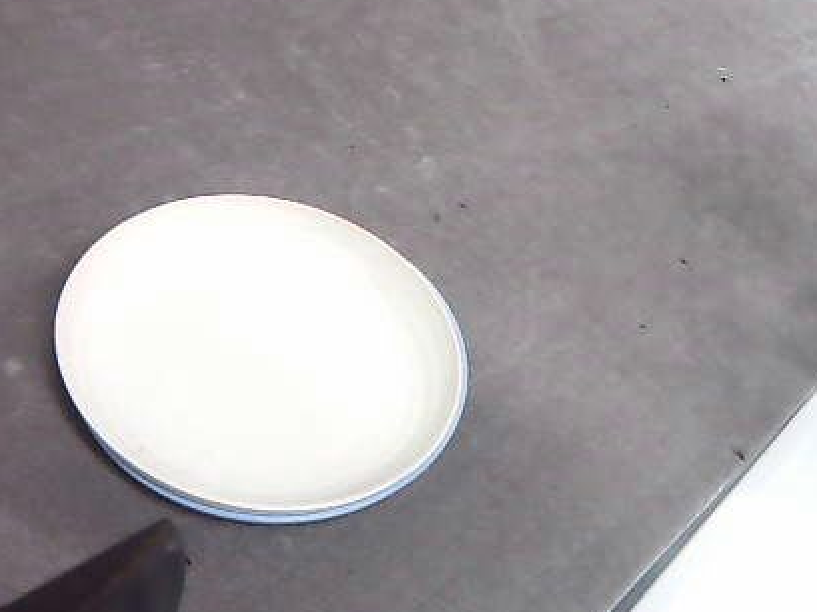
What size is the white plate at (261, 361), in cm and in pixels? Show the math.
True size ≈ 20.9 cm
Opposite edges: (63, 294), (453, 424)
Apparent size = √((453 − 63)² + (424 − 294)²) = 411 px
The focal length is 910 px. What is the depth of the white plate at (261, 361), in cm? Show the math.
Distance = focal length × true size ÷ apparent size = 910 × 20.9 ÷ 411 = 46.3 cm
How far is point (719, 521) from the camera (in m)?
0.52
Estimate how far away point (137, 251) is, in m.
0.50
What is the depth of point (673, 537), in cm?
50.7
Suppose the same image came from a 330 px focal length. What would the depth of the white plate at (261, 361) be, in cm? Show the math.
Distance = focal length × true size ÷ apparent size = 330 × 20.9 ÷ 411 = 16.8 cm
